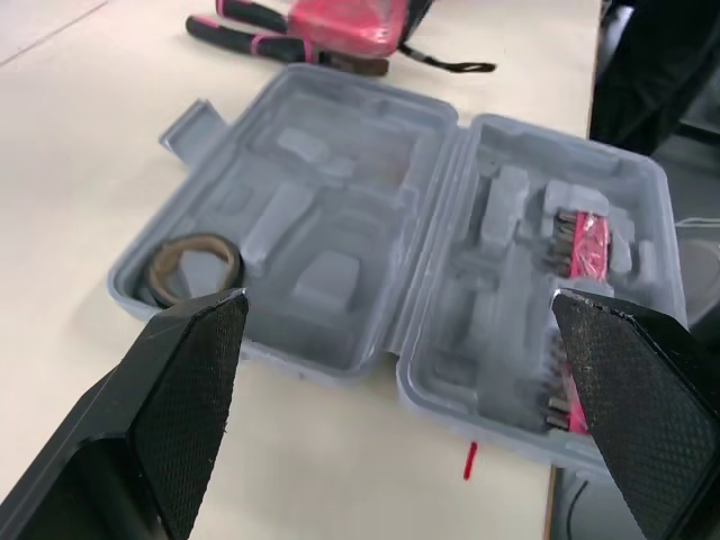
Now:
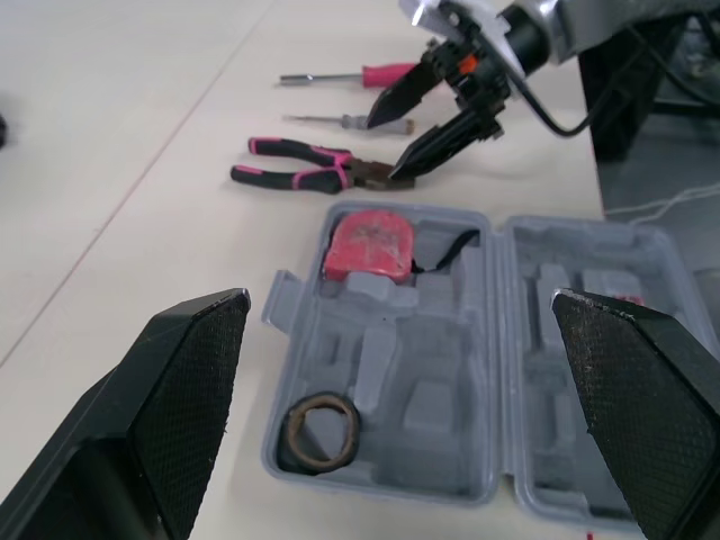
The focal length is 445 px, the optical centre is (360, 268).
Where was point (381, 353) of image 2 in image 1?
[291, 211]
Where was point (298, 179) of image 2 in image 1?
[258, 41]
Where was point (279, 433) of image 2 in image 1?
[143, 263]
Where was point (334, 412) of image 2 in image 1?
[216, 258]
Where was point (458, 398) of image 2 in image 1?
[366, 276]
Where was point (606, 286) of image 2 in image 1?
[573, 200]
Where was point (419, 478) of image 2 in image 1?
[291, 344]
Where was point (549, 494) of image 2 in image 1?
[435, 383]
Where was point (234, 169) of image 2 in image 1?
[190, 19]
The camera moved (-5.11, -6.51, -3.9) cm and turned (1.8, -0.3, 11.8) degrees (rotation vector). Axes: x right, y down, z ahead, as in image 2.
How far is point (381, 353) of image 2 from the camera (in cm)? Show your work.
Match in image 1: (291, 211)
Lens distortion: small
Without the rotation = (291, 211) rotated by (-1.8, 0.3, -11.8) degrees = (285, 240)
Disparity in y = 240 - 353 = -113 px
Pixels from centre = 240 - 268 = -28 px
Depth = (focal length * move down - pixels from centre * move ahead) / disparity = (445 * (-6.51) - (-28) * (-3.9)) / (-113) = (-2896.95 - 109.2) / (-113) = -3006.15 / (-113) = 26.6 cm
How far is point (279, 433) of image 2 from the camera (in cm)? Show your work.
Match in image 1: (143, 263)
Lens distortion: small
Without the rotation = (143, 263) rotated by (-1.8, 0.3, -11.8) degrees = (150, 321)
Disparity in x = 150 - 279 = -129 px
Pixels from centre = 150 - 360 = -210 px
Depth = (focal length * move right - pixels from centre * move ahead) / disparity = (445 * (-5.11) - (-210) * (-3.9)) / (-129) = (-2273.95 - 819) / (-129) = -3092.95 / (-129) = 24.0 cm
